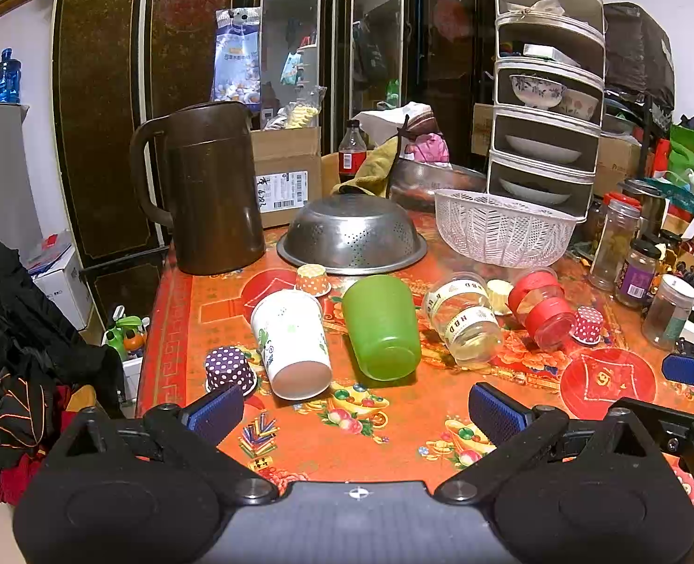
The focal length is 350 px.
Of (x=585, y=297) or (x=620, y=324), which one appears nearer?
(x=620, y=324)

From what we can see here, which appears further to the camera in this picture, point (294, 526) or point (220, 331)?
point (220, 331)

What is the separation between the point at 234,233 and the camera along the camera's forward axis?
1.631 ft

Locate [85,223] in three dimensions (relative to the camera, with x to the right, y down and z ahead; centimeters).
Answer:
(-84.3, -20.3, 87.8)

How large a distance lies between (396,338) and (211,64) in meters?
0.99

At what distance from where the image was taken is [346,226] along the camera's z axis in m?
0.51

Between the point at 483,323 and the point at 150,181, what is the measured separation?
3.399 ft

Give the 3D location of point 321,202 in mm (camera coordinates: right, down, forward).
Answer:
(-43, -133, 574)

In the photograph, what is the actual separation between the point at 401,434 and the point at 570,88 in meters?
0.63

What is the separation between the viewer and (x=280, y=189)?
0.64 m

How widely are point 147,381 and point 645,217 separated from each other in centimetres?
83.4

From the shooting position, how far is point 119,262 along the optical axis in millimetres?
981

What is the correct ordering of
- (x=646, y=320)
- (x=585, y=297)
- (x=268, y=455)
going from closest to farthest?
(x=268, y=455) < (x=646, y=320) < (x=585, y=297)

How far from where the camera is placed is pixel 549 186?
22.50 inches

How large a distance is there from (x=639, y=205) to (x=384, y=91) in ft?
3.10

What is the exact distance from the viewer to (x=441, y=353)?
33.9 cm

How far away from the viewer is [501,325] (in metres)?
0.38

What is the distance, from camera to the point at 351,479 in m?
0.22

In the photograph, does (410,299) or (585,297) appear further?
(585,297)

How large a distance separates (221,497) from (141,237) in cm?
115.5

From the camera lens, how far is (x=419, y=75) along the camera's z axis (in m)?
1.11

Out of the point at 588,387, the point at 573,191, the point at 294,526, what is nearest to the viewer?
the point at 294,526

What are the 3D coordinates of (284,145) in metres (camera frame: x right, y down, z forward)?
(-0.116, -0.253, 0.603)
